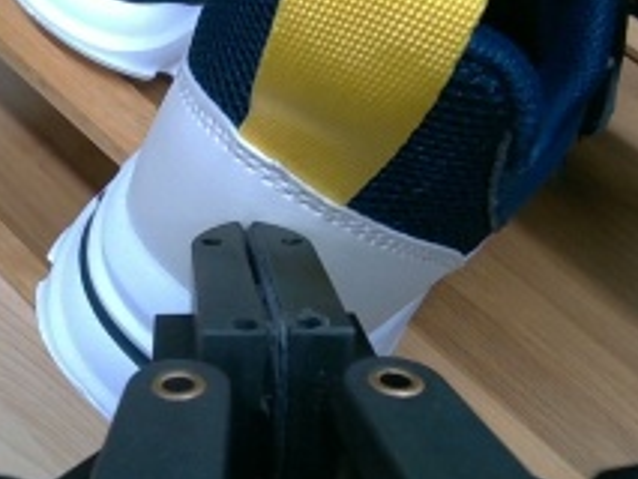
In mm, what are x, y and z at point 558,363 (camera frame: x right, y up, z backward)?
(68, -36, -207)

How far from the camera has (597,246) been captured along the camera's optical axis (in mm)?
240

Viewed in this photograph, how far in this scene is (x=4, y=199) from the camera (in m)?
0.36

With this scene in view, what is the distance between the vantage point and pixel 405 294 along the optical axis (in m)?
0.14

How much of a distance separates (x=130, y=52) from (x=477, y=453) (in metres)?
0.16

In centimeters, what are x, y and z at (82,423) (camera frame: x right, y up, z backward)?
(-12.2, -9.6, -32.3)

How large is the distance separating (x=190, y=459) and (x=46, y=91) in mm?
168

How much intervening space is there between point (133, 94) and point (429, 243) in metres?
0.11

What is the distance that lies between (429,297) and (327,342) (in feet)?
0.42

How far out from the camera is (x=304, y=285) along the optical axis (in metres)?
0.09

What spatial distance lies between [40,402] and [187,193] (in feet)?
0.77

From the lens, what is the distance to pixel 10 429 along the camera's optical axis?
0.31 metres

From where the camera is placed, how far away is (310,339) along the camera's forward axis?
3.12 inches

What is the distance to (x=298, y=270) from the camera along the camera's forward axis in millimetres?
96

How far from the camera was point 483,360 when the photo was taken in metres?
0.20

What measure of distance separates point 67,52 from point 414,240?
132 mm

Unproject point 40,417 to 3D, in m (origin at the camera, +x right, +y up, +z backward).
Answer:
(-0.143, -0.093, -0.317)

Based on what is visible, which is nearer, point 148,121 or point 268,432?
point 268,432

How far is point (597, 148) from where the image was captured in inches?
10.57

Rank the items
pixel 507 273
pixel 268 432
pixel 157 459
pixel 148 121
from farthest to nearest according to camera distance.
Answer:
pixel 507 273 > pixel 148 121 > pixel 268 432 > pixel 157 459

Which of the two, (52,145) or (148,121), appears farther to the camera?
(52,145)

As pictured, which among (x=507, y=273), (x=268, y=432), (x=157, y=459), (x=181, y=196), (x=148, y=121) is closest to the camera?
(x=157, y=459)

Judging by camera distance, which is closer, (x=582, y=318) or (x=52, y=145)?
(x=582, y=318)
